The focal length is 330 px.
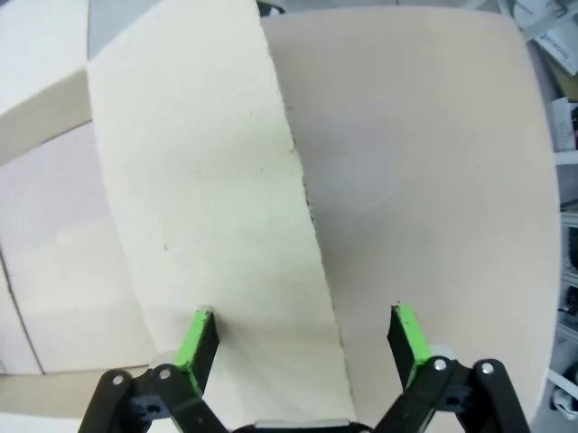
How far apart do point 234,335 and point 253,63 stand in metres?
0.128

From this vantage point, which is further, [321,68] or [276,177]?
[321,68]

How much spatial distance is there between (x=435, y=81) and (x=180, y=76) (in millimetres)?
248

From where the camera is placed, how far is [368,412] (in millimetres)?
305

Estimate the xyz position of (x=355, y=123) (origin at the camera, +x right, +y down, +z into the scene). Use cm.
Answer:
(5.8, -8.8, 27.6)

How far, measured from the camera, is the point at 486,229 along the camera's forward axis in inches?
11.51

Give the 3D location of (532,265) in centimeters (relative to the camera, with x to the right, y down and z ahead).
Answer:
(28.0, 4.9, 30.1)

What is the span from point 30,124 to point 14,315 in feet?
0.739

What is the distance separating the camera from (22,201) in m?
0.264

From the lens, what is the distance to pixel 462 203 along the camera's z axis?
28.8 centimetres

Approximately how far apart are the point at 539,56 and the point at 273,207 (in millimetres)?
1587

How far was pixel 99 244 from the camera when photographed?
272mm

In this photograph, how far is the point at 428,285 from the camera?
294 millimetres

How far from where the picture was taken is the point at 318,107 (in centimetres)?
27.3

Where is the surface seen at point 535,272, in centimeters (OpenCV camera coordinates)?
(28.7, 5.9, 30.2)

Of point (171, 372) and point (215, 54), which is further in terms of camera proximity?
point (215, 54)

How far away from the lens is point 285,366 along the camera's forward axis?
0.150m

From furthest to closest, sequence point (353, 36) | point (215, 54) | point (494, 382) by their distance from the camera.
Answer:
point (353, 36) → point (215, 54) → point (494, 382)

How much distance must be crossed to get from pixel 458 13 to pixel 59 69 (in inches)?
14.88

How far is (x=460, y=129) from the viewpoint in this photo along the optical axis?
11.09 inches

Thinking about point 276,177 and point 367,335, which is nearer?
point 276,177

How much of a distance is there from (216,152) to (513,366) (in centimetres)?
41.7

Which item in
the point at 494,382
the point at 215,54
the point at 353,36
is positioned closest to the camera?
the point at 494,382
